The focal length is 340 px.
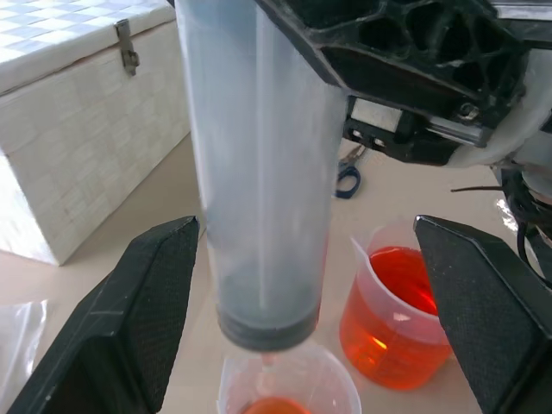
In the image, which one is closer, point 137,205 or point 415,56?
point 415,56

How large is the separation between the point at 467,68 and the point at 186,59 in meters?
0.065

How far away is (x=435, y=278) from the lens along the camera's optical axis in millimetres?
90

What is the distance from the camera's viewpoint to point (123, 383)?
0.060 metres

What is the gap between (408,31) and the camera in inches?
2.54

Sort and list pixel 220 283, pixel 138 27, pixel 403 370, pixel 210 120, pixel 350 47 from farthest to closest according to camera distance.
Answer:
pixel 138 27
pixel 403 370
pixel 220 283
pixel 210 120
pixel 350 47

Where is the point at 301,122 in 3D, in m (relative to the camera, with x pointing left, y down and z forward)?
(-0.006, -0.021, 0.081)

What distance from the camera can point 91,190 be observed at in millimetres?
310

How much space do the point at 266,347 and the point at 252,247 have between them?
4.1 cm

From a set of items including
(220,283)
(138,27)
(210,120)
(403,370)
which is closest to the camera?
(210,120)

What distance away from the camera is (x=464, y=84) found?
0.249ft

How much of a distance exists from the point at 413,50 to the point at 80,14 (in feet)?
1.126

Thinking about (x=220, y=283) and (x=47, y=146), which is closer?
(x=220, y=283)

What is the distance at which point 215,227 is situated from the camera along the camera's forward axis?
0.347ft

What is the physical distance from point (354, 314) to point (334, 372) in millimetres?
58

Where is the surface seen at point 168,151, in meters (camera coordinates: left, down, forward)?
(0.137, -0.073, 0.433)

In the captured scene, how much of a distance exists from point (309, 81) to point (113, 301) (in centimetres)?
5.8

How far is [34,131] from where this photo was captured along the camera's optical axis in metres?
0.241

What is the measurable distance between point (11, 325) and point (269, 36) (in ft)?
0.921

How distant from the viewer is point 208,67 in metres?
0.079

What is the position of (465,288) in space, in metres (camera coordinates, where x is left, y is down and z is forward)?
(-0.042, 0.018, 0.074)

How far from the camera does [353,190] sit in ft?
1.311

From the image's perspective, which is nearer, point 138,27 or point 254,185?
point 254,185
